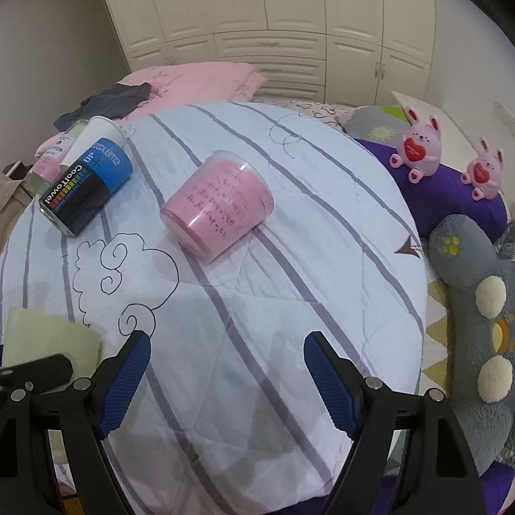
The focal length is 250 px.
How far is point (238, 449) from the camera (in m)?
0.125
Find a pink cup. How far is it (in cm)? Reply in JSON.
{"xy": [218, 206], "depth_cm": 16.1}
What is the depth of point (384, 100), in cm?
117.6
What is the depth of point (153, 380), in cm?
15.5
